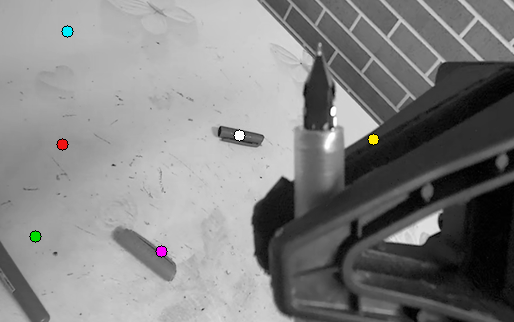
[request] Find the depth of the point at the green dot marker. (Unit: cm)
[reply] 35
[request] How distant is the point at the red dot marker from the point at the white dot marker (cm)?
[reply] 18
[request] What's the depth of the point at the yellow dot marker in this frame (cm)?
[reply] 10
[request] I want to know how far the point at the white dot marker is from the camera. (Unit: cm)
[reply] 49
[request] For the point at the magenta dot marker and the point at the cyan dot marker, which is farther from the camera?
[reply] point at the cyan dot marker
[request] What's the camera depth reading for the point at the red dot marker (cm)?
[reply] 40
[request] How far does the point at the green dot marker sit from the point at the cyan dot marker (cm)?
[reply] 24
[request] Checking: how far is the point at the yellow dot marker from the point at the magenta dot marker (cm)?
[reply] 31
